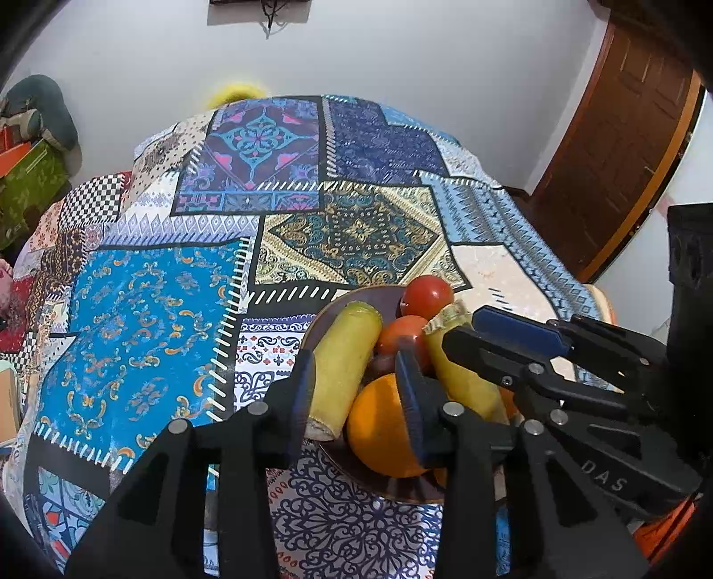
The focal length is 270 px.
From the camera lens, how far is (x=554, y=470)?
0.158 ft

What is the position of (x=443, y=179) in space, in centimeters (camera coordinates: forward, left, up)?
(41.2, -14.2, 17.7)

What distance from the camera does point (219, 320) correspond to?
0.693 ft

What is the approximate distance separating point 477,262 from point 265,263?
252 mm

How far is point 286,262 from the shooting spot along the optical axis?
0.894 ft

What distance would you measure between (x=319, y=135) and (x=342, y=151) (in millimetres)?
46

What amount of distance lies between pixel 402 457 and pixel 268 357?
0.388 ft

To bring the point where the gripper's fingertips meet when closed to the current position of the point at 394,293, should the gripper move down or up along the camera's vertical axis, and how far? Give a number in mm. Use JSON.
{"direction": "up", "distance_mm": 29}

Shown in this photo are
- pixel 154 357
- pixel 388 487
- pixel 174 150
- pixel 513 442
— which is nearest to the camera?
pixel 513 442

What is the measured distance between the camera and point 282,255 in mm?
282

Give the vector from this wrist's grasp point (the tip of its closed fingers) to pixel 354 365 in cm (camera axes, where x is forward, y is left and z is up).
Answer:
(3.2, 0.1, -1.3)

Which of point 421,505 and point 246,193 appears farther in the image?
point 246,193

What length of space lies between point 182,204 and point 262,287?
0.604 feet

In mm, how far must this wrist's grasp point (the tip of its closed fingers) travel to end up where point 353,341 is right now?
46

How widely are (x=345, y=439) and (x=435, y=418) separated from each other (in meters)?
0.099

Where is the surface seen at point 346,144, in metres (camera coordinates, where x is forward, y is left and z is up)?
(0.390, 0.017, 0.224)

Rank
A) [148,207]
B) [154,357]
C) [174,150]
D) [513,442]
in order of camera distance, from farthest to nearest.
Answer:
[174,150], [148,207], [154,357], [513,442]

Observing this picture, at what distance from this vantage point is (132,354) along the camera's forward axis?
164 mm

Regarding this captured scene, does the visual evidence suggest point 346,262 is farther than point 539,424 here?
Yes

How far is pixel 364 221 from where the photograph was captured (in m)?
0.335

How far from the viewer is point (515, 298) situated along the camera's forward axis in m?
0.280

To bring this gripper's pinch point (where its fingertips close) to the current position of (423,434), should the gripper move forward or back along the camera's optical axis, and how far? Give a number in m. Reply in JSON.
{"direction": "back", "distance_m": 0.059}

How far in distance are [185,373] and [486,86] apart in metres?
1.756

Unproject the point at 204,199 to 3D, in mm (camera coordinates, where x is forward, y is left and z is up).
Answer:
(304, 199, 114)

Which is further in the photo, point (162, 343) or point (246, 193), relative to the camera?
point (246, 193)

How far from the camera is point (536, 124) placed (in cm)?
137.8

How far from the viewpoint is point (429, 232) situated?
0.348m
